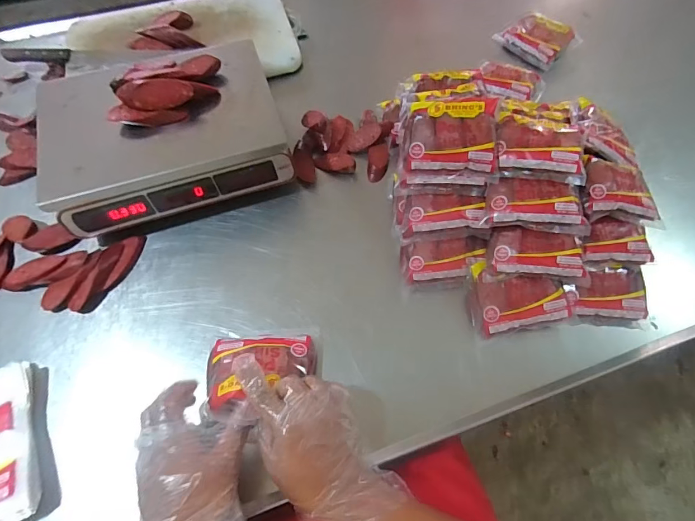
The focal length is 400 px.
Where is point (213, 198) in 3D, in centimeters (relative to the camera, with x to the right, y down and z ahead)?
(-21.1, -9.9, 67.6)

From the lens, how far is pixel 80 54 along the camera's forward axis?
885 mm

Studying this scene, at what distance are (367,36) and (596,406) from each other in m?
1.26

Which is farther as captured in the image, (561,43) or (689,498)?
(689,498)

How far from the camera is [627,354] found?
536 mm

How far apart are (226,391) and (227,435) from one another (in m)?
0.05

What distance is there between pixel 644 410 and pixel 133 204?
1.49m

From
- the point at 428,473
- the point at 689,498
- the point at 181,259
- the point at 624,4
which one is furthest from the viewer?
the point at 689,498

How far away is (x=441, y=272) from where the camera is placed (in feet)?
1.92

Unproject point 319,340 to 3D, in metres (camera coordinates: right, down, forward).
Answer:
(-0.038, 0.114, 0.584)

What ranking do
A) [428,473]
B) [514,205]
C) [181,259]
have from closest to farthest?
[428,473] < [514,205] < [181,259]

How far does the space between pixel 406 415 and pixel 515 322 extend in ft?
0.65

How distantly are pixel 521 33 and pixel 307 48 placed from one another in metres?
0.46

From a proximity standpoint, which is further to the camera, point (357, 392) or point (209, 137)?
point (209, 137)

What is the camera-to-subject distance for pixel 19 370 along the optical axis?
572 mm

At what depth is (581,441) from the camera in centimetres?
117.6

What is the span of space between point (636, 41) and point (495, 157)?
63.7 centimetres

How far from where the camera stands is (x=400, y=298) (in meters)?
0.61

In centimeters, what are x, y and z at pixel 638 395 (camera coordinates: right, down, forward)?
(94.3, 43.9, 120.8)

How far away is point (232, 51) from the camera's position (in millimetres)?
722

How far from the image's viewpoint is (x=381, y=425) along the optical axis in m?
0.51

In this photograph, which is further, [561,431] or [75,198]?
[561,431]

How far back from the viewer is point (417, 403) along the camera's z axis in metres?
0.55
